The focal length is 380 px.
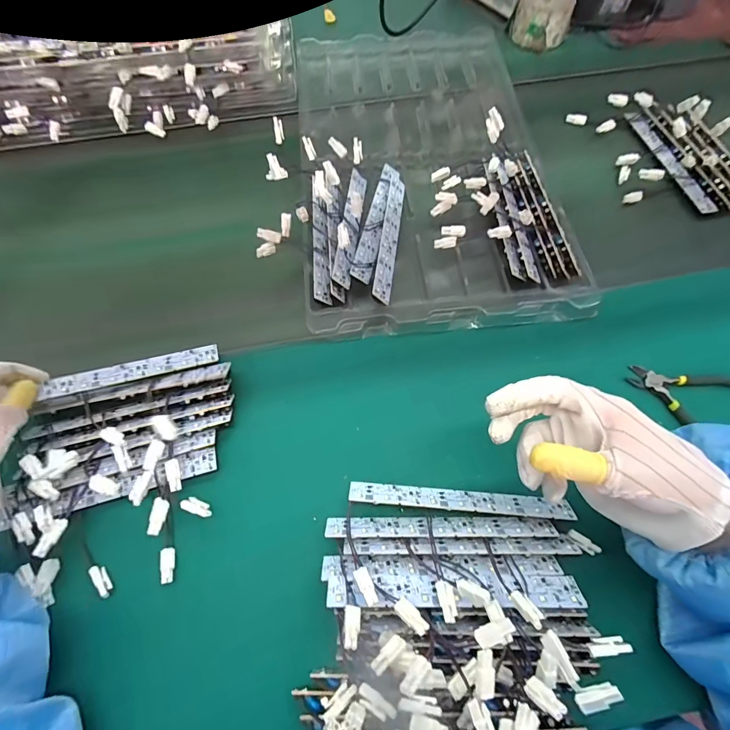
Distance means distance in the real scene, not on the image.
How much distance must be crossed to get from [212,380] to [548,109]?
23.40 inches

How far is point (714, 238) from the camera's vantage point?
48.8 centimetres

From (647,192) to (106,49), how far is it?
709mm

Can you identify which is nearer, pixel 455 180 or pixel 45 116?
pixel 455 180

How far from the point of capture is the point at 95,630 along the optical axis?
30.0cm

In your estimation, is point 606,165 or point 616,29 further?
point 616,29

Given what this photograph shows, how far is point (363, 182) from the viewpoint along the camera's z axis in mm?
499

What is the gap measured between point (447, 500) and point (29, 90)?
2.369ft

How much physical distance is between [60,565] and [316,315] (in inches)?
12.26

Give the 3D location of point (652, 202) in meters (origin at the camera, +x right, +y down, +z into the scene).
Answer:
(0.371, -0.210, 0.493)

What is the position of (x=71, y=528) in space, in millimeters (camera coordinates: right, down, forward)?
(-255, 143, 332)

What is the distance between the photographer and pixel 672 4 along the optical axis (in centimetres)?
63.2

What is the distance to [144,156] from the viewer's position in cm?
49.7

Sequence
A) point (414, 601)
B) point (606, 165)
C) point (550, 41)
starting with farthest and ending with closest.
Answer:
1. point (550, 41)
2. point (606, 165)
3. point (414, 601)

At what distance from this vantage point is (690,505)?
0.223 meters

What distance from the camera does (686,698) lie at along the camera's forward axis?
0.284 meters

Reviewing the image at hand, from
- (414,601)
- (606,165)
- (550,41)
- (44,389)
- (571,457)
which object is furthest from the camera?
(550,41)

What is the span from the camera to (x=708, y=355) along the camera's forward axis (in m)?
0.530

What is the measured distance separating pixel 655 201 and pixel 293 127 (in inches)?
19.37

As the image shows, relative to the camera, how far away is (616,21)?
2.059 ft

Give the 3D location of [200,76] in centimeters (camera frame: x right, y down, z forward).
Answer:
(-21.9, -38.5, 50.9)

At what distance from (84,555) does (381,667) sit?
0.263 meters
